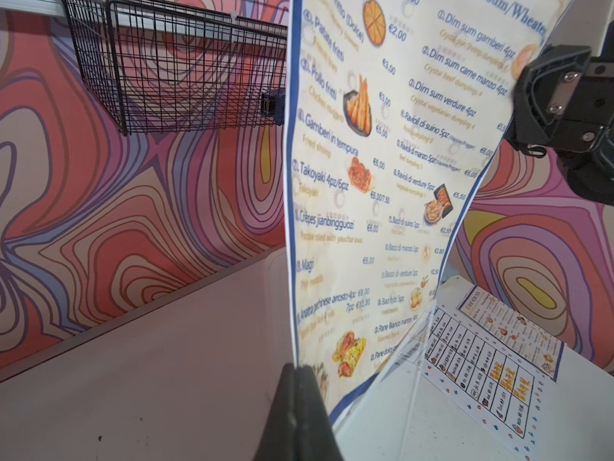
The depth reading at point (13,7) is 9 inches.
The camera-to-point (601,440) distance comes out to 20 inches.
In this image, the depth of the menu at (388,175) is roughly 6 inches.
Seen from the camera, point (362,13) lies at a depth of 5 inches.
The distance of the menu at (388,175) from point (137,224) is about 18 inches.
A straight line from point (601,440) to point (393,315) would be 24 inches long.
